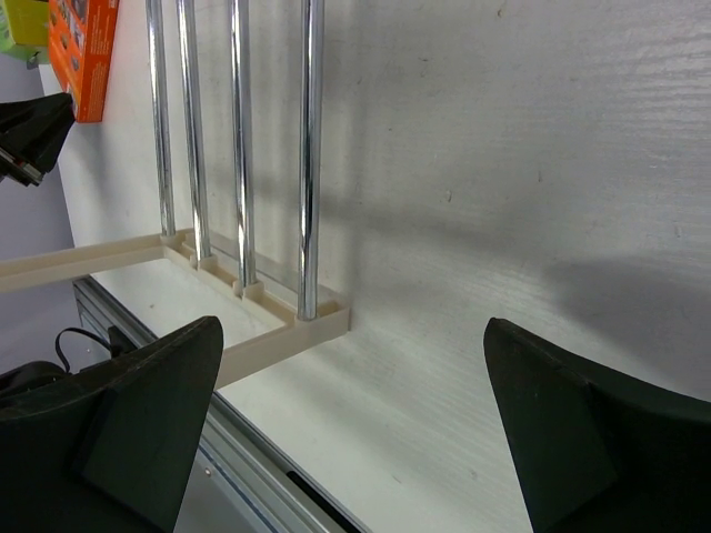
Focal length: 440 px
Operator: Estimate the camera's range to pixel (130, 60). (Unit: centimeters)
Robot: 38.2 centimeters
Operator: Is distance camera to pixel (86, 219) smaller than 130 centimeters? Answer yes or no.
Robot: yes
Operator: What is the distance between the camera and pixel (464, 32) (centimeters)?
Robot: 16.0 centimeters
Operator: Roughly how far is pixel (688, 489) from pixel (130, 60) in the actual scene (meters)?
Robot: 0.455 meters
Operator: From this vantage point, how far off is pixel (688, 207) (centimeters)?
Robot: 12.4 centimeters
